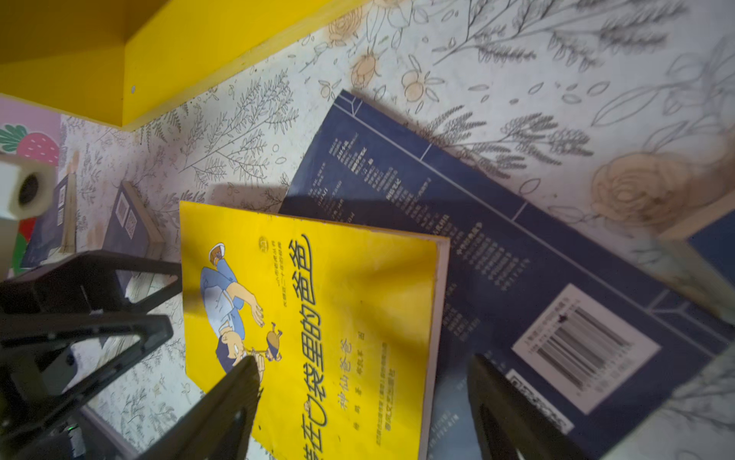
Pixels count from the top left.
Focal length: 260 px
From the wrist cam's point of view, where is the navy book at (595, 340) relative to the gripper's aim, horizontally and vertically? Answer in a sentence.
Pointing the fingers straight at the navy book at (595, 340) calls for a shift of 8.5 centimetres right and 1.1 centimetres up.
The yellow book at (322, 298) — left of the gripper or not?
Yes.
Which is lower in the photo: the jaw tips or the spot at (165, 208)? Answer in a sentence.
In the photo, the jaw tips appear lower than the spot at (165, 208).
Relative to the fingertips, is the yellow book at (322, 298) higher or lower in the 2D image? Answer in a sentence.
The yellow book at (322, 298) is higher in the 2D image.
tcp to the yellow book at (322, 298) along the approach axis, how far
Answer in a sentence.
The fingertips would come level with the yellow book at (322, 298) after a forward move of 4.3 centimetres.
